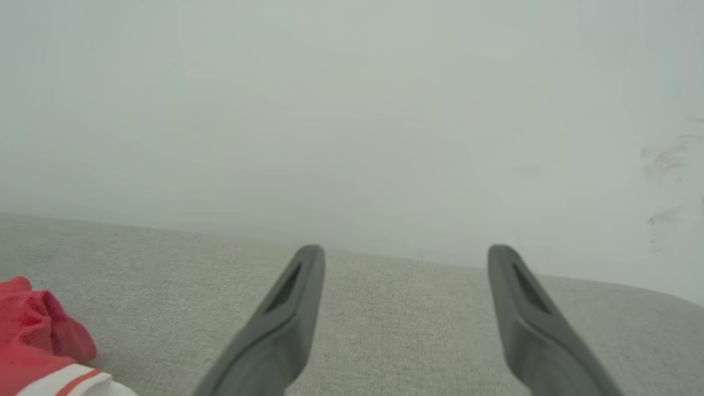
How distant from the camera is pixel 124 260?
40.8 centimetres

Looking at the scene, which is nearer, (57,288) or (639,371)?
(639,371)

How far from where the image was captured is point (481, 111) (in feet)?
1.83

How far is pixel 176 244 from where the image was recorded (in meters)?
0.45

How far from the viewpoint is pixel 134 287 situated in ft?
1.19

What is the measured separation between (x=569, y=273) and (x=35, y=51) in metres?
0.86

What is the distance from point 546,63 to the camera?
20.61 inches

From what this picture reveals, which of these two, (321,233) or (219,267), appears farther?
(321,233)

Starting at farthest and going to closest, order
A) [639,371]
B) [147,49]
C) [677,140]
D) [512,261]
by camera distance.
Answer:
[147,49] > [677,140] > [639,371] > [512,261]

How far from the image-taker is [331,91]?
0.58 meters

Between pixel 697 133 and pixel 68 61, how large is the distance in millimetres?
888

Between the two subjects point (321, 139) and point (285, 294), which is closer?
point (285, 294)

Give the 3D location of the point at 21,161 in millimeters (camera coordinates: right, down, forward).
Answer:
(-527, -58, 712)

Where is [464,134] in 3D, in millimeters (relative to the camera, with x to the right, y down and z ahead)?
(158, -90, 571)

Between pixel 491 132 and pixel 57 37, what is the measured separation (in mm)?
622

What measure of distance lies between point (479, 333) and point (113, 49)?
61.5cm

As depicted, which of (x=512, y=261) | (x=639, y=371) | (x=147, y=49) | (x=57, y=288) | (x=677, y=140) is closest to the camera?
(x=512, y=261)

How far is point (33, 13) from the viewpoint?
62.7 centimetres

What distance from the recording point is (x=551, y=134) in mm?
549

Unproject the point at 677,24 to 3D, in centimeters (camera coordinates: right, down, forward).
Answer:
(40.5, -21.9, 48.0)

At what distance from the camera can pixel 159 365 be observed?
27.6 cm

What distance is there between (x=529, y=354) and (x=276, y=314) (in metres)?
0.05

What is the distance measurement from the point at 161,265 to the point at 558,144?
0.51 metres
